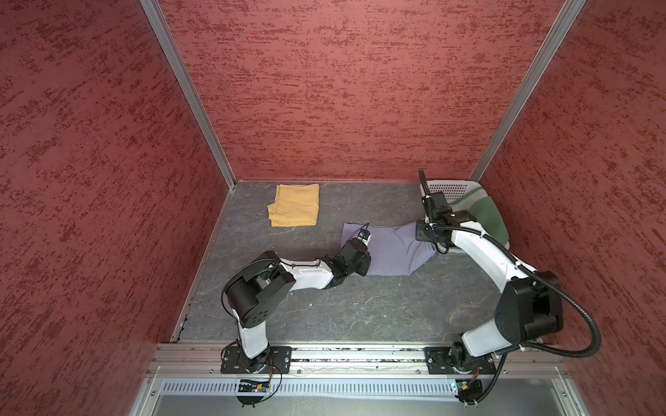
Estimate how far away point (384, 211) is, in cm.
114.2
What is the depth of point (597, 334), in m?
0.380
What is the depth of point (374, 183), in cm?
125.7
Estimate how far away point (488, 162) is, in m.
1.162
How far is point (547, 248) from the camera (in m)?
0.826
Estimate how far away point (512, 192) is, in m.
1.006
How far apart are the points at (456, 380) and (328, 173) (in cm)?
93.7
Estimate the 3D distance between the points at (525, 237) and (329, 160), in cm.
84.4
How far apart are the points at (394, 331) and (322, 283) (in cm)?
35.0
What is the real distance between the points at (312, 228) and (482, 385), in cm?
76.2
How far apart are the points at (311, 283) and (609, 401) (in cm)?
80.8
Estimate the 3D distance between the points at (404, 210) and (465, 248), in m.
0.564
